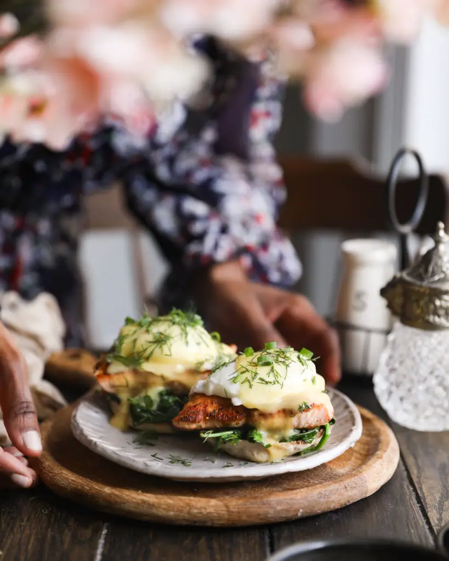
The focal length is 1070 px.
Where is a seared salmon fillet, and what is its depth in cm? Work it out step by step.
Location: (243, 416)
Edge pixels: (174, 417), (331, 417)
Span in the image = 331 - 174 = 157 px
Real span ≈ 10.5 cm
Distance from the camera = focal length · real span / span in the image = 1070 · 10.5 / 157 = 71.6 cm
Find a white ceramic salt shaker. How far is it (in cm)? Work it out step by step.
Location: (364, 302)
Edge pixels: (358, 373), (370, 238)
Span in the image = √((370 - 358)² + (373 - 238)²) = 136 px
Real span ≈ 12.2 cm
Distance from the camera = focal length · real span / span in the image = 1070 · 12.2 / 136 = 96.0 cm
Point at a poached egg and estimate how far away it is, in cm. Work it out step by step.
Location: (267, 381)
Edge pixels: (198, 381), (324, 382)
Span in the image = √((324 - 198)² + (382 - 381)²) = 126 px
Real span ≈ 8.4 cm
Distance from the camera = focal length · real span / span in the image = 1070 · 8.4 / 126 = 71.3 cm
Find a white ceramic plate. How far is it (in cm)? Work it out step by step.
Location: (199, 451)
Edge pixels: (76, 438), (352, 445)
Span in the image = √((352 - 76)² + (445 - 438)²) = 276 px
Real span ≈ 18.8 cm
Distance from the camera = focal length · real span / span in the image = 1070 · 18.8 / 276 = 72.9 cm
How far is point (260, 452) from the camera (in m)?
0.712
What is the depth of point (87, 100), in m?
0.483
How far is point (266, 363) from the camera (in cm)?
72.1
